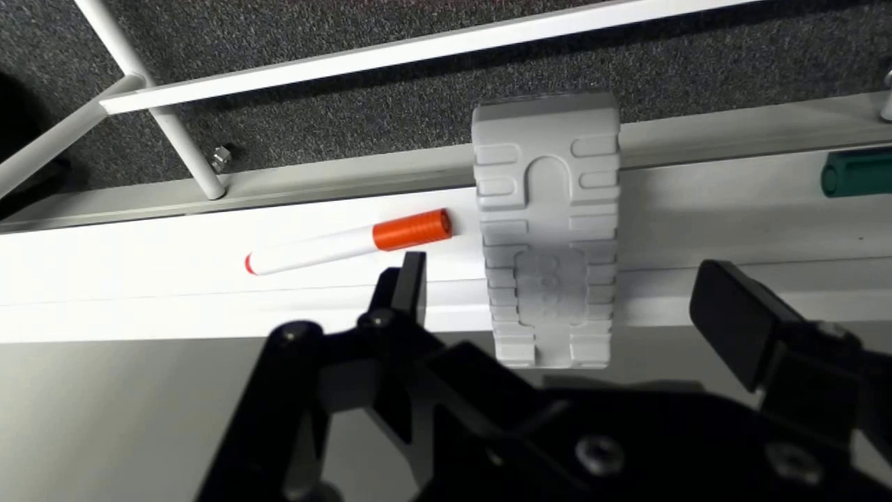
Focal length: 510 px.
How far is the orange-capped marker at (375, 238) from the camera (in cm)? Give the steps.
True size ≈ 12.7 cm
Edge pixels: (245, 266), (452, 222)
Apparent size = √((452 − 245)² + (266 − 222)²) = 212 px
Depth = focal length × true size / apparent size = 510 × 12.7 / 212 = 30.6 cm
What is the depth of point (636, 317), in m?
0.283
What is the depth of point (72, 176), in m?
1.222
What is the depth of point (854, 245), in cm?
26.0
